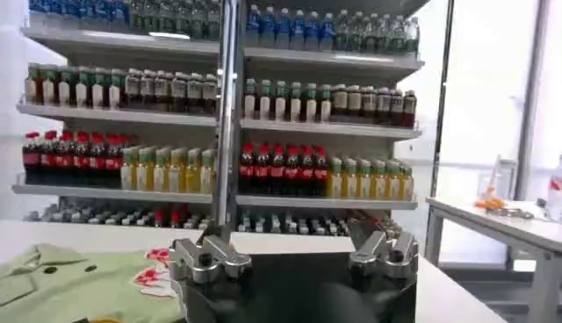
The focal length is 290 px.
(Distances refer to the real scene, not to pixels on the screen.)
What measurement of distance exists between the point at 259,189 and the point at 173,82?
641mm

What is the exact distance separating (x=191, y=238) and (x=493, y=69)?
2379mm

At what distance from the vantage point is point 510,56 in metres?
2.053

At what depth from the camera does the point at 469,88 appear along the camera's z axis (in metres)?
2.045

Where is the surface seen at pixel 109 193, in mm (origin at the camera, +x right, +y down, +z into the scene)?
(-785, 117, 1292)

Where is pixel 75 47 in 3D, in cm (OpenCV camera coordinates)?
(-104.7, -59.6, 143.7)

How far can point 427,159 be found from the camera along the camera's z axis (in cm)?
188.7

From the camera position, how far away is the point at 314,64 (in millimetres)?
1478

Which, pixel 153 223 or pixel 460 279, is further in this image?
pixel 460 279

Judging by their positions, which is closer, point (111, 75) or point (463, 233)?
point (111, 75)

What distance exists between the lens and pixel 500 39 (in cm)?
202.9

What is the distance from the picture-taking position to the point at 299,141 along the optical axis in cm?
167.3

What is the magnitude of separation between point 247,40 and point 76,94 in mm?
832

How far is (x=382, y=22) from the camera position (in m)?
1.454

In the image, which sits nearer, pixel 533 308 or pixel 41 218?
pixel 533 308

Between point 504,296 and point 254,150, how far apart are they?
1.978 meters

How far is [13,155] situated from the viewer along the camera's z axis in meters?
1.870
